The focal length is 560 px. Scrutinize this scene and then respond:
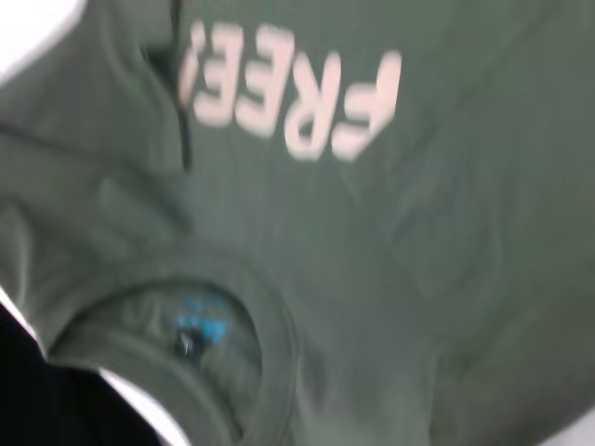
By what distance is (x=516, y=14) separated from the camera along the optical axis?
22.9cm

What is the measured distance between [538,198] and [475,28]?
3.02 inches

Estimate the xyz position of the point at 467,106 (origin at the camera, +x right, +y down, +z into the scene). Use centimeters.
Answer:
(7.0, -5.1, 24.2)

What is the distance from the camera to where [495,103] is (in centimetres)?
23.5

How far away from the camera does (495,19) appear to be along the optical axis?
0.769 ft

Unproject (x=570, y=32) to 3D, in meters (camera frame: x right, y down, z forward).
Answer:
(0.101, -0.073, 0.215)

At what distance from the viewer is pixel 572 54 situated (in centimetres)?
21.5

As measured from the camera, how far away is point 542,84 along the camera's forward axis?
0.22 m

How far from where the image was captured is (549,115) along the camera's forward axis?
221 mm

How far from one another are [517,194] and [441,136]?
4.2 centimetres

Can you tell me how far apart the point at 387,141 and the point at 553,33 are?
0.265 ft

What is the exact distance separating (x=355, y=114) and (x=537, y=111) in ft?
0.28

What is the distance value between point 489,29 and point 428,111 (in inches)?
1.60

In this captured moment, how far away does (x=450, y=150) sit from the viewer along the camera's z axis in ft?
0.80

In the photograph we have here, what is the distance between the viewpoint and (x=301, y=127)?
11.68 inches

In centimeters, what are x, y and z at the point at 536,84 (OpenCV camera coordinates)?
(9.2, -5.6, 22.4)

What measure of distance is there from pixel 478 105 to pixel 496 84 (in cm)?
1.1

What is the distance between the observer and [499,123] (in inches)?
9.22
